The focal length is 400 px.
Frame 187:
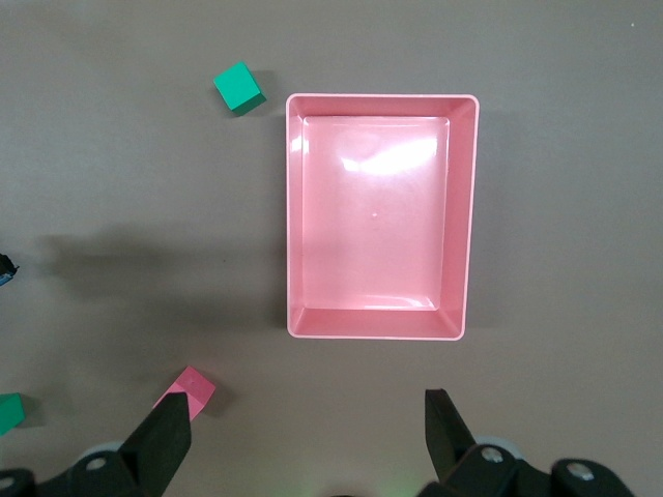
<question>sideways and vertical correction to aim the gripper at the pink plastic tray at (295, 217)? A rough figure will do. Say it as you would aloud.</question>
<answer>left by forty millimetres / up by fifty-eight millimetres</answer>
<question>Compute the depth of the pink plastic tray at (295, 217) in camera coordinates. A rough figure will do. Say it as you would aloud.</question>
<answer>five hundred seventy-one millimetres</answer>
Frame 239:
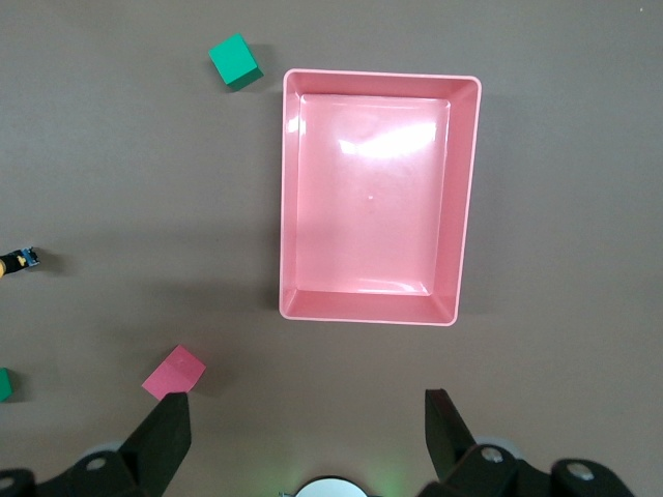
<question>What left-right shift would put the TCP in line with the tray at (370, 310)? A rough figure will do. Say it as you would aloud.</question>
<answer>right by sixty-seven millimetres</answer>
